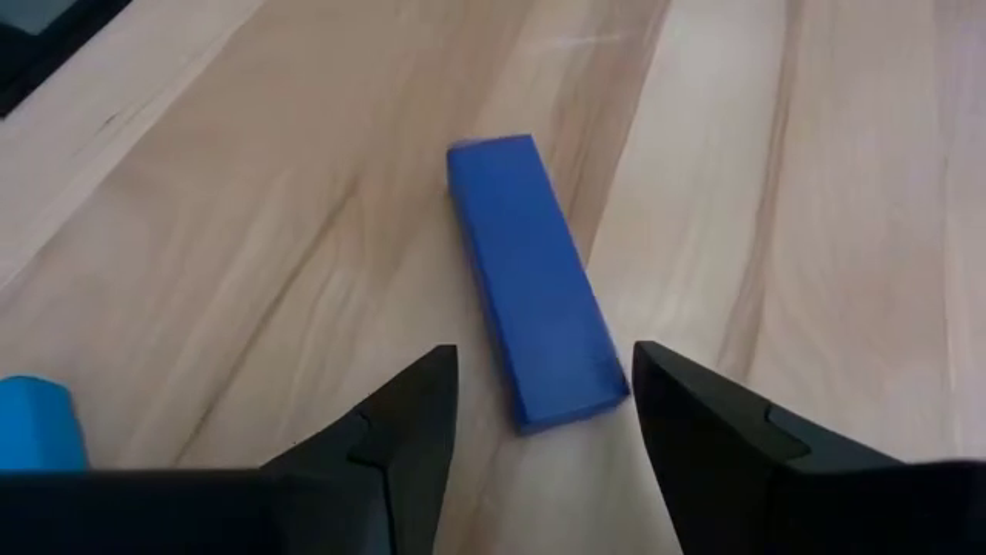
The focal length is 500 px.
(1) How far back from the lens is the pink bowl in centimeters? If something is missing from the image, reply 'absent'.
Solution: absent
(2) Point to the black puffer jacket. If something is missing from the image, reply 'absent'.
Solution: absent
